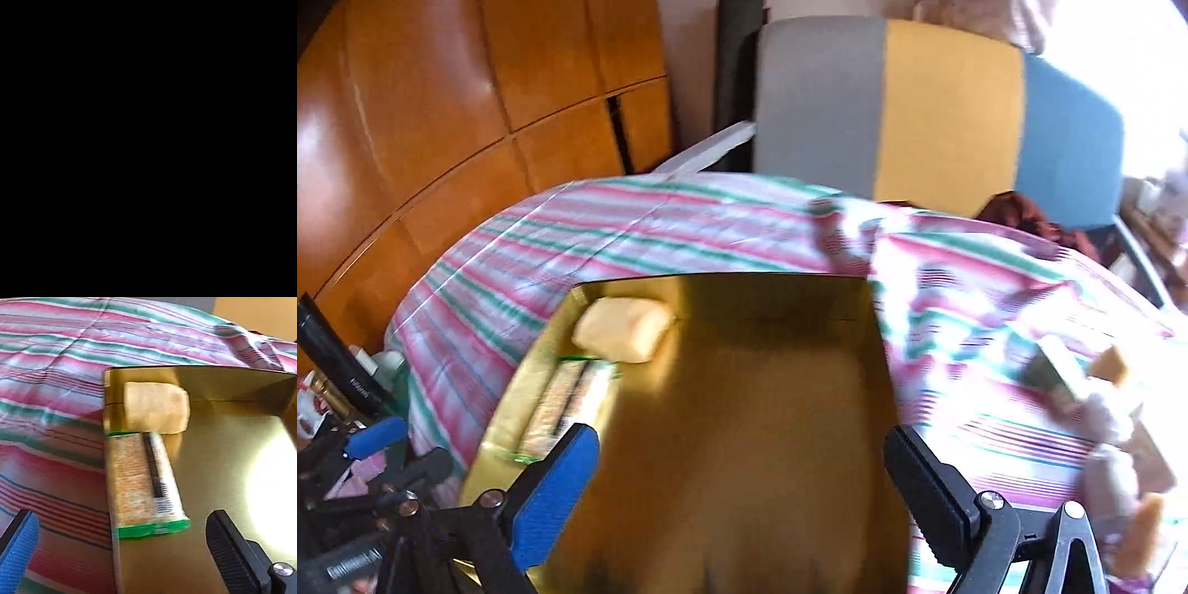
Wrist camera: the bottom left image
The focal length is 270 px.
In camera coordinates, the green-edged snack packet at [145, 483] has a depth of 22.2 cm.
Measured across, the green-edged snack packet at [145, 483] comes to 5.7 cm.
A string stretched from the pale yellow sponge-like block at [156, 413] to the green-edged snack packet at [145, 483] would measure 7.8 cm.
